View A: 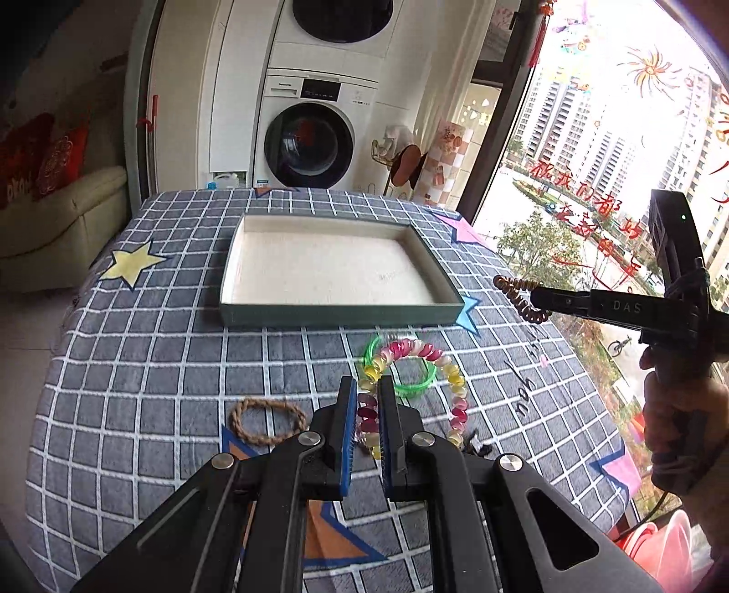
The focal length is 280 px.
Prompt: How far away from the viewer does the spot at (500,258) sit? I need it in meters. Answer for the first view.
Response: About 0.574 m from the camera.

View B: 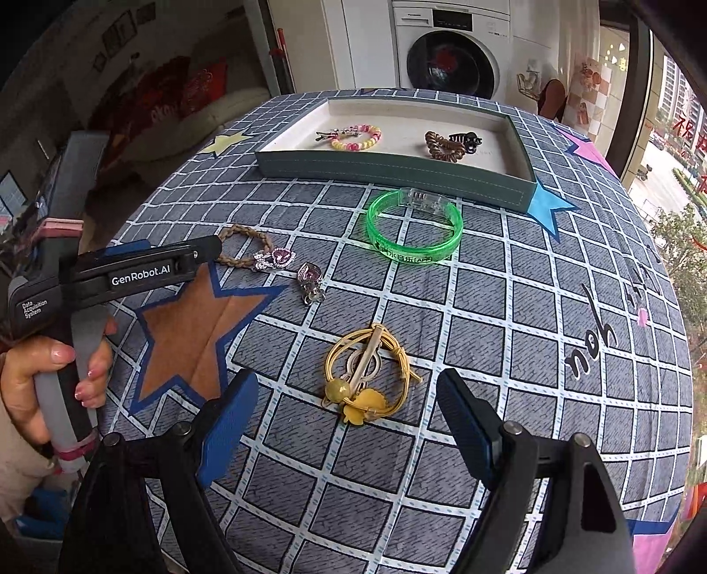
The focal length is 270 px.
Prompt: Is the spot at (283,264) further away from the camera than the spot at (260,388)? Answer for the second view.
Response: yes

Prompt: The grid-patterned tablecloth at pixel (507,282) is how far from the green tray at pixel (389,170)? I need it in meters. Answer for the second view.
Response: Estimated: 0.143 m.

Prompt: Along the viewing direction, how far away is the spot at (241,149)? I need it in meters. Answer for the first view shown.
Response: The depth is 1.226 m.

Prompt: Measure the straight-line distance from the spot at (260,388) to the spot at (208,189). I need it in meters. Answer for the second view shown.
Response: Close to 0.277 m.

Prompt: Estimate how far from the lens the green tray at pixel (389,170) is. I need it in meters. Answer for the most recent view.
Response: 0.227 m or so.

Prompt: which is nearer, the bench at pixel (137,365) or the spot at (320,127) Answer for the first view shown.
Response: The bench at pixel (137,365) is closer to the camera.

